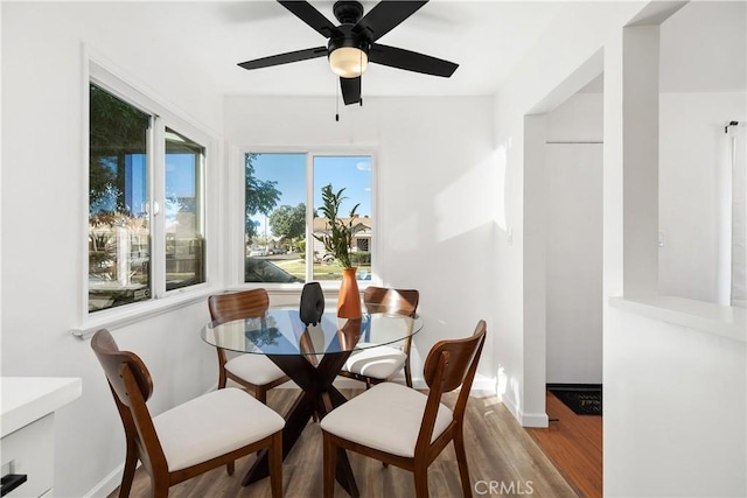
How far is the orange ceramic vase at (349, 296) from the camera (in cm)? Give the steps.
Opposite edges: (349, 267), (349, 319)
Actual size ≈ 33.1 cm
Apparent size = 319 - 267 = 52 px
Focal length ≈ 340 px
Depth = focal length · actual size / apparent size = 340 · 33.1 / 52 = 216.4 cm
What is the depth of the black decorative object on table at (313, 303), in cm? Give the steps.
Opposite edges: (314, 281), (311, 325)
Actual size ≈ 27.1 cm
Apparent size = √((314 - 311)² + (325 - 281)²) = 44 px
Depth = focal length · actual size / apparent size = 340 · 27.1 / 44 = 209.4 cm
